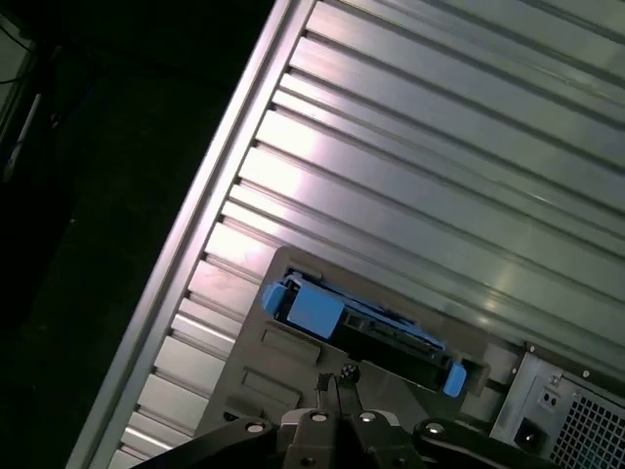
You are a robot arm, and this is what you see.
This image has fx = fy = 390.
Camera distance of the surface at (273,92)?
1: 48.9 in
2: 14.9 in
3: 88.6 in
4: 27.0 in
2
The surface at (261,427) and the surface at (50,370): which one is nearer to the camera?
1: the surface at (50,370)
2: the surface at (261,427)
2
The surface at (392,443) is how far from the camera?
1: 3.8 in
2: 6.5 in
1
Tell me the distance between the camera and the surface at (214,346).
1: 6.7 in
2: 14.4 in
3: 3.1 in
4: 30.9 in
2
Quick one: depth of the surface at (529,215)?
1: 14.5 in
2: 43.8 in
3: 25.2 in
1
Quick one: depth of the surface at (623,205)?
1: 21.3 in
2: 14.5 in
2
